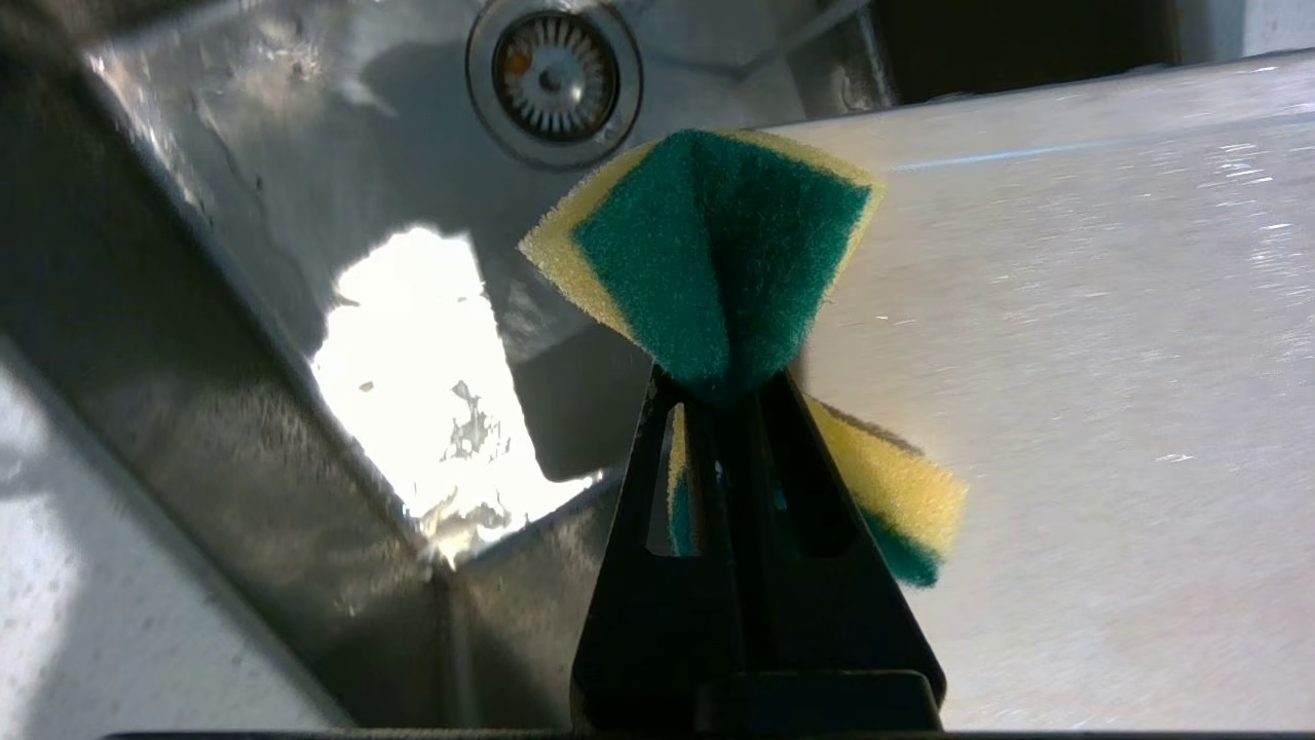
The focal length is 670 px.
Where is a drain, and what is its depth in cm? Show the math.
Position in the image: (555, 80)
Opposite edges: (468, 84), (641, 84)
Span in pixels = 641 - 468 = 173 px
Physical span ≈ 11.8 cm
Distance = focal length * physical span / span in pixels = 670 * 11.8 / 173 = 45.7 cm
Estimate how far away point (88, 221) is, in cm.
28.4
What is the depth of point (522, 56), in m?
0.439
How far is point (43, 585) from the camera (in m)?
0.210
